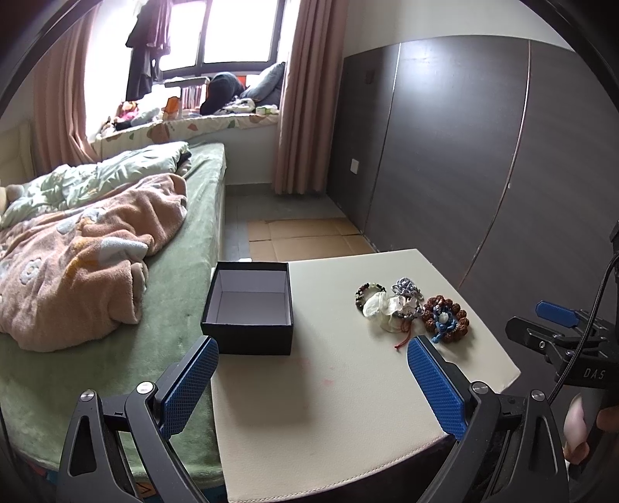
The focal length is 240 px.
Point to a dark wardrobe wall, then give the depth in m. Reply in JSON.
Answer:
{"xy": [484, 154], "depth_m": 0.564}

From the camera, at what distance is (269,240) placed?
1.30 meters

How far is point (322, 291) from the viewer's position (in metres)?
0.38

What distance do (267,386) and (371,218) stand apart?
1.22m

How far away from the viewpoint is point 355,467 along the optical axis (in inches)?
6.85

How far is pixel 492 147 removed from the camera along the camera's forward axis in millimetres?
525

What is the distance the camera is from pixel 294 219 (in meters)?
1.52

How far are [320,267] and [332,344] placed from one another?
0.16 metres

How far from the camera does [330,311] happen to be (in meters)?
0.35

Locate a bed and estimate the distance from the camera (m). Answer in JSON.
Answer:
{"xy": [177, 284], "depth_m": 0.353}

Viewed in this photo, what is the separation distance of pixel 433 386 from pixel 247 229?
1.39 m

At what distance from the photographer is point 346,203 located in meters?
1.59

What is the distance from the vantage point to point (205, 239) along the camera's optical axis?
0.48 m

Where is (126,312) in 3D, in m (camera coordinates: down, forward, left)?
(0.060, 0.254, 0.257)

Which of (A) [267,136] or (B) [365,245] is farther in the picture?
(A) [267,136]

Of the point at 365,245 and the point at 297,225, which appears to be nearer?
the point at 365,245

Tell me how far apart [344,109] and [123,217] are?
1.58 m

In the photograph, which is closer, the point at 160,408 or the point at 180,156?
the point at 160,408

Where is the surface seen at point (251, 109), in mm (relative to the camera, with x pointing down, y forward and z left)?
(-1198, 1461, 453)
